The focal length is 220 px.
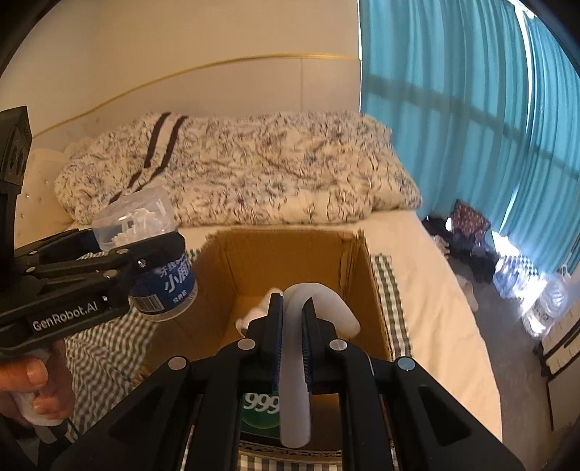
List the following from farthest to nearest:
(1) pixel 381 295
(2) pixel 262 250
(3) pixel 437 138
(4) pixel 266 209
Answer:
(3) pixel 437 138 > (4) pixel 266 209 > (1) pixel 381 295 > (2) pixel 262 250

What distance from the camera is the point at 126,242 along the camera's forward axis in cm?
11.2

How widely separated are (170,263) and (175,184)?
0.742m

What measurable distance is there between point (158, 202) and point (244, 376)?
0.115 meters

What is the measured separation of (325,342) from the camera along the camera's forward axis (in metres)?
0.083

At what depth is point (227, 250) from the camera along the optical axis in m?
0.347

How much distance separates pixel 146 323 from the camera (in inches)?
14.19

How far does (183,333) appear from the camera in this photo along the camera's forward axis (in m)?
0.238

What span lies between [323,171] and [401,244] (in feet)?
0.980

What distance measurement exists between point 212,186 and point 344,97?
928 millimetres

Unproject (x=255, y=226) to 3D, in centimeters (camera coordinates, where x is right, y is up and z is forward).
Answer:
(-9.4, 4.6, 60.9)

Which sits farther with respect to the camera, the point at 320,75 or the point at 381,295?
the point at 320,75

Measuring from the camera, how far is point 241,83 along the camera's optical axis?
101.1cm

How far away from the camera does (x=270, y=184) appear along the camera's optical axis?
63.1 centimetres

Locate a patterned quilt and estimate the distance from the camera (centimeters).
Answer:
(253, 167), 74.9 centimeters

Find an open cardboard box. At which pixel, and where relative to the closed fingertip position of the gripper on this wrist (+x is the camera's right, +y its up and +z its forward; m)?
(253, 261), offset (-0.059, 0.007, 0.228)

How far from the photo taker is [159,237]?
12.0 cm

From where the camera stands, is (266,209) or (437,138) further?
(437,138)

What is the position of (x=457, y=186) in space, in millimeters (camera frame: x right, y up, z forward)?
(1328, 447, 1363)
